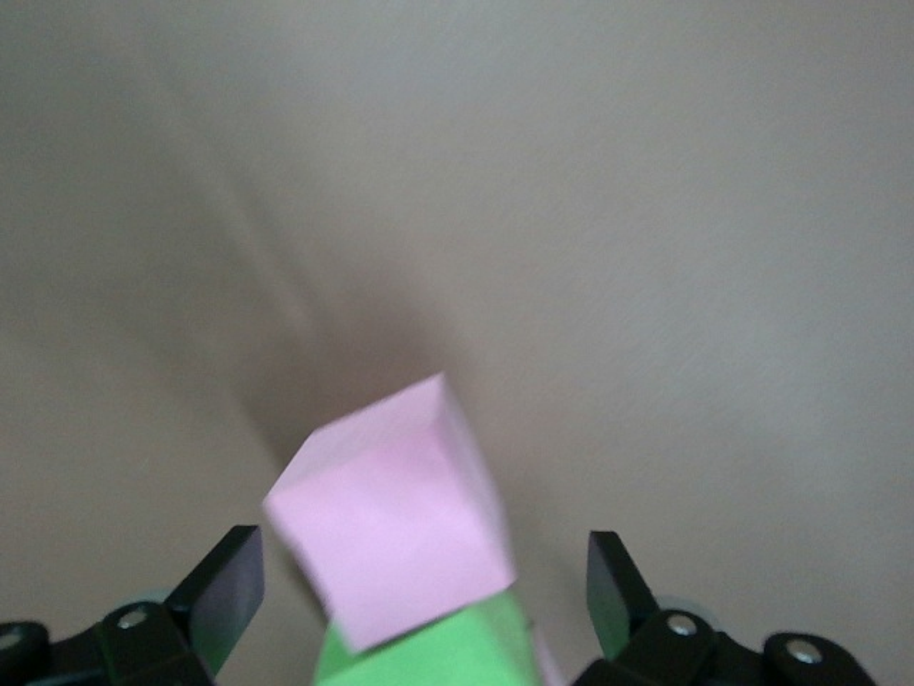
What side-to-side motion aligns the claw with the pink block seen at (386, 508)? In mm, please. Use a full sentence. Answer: Measured sideways from the fingers, the position of the pink block seen at (386, 508) is 12 mm left.
